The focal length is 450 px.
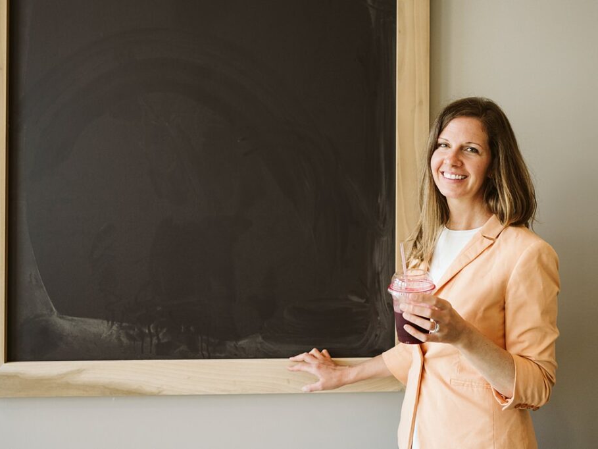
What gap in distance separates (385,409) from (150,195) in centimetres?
108

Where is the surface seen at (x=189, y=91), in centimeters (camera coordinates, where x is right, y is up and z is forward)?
(-36, 44, 150)

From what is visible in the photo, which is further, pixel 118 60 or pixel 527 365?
pixel 118 60

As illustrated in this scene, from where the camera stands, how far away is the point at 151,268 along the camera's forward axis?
1.50 m

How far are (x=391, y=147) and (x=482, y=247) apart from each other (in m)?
0.51

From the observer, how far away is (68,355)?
1.51 meters

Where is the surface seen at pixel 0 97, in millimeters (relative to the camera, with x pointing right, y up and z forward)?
(-947, 404, 1467)

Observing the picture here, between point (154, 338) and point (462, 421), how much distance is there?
0.98 meters

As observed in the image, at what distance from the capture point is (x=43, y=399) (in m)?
1.53

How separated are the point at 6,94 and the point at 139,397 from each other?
3.52 feet

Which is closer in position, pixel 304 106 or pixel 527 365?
pixel 527 365

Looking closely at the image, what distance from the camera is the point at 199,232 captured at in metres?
1.51

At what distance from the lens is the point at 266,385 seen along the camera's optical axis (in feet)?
4.95

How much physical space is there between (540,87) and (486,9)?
33 cm

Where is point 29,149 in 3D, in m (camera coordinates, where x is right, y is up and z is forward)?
(-0.87, 0.24, 1.49)

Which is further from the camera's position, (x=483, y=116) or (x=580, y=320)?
(x=580, y=320)

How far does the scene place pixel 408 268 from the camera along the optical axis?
1418 mm

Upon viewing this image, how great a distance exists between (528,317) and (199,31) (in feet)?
4.27

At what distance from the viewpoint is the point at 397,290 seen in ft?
3.41

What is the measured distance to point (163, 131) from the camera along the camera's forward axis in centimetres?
150

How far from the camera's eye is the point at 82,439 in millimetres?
1536
